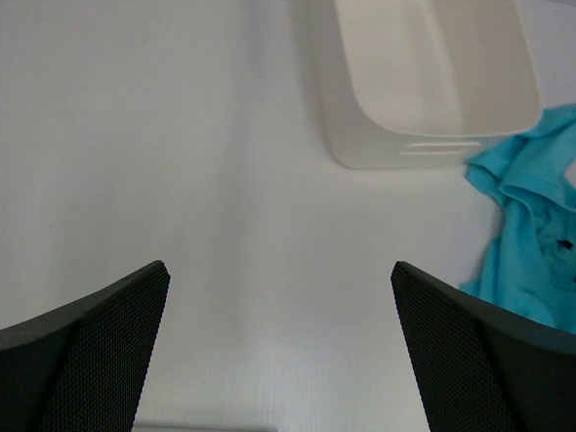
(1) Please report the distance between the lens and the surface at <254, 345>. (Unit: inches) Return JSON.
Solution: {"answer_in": 14.9}
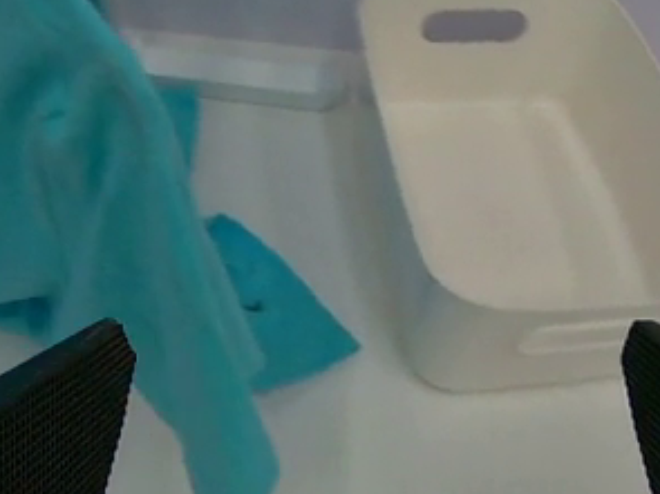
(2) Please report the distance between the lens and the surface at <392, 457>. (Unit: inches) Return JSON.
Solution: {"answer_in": 20.5}
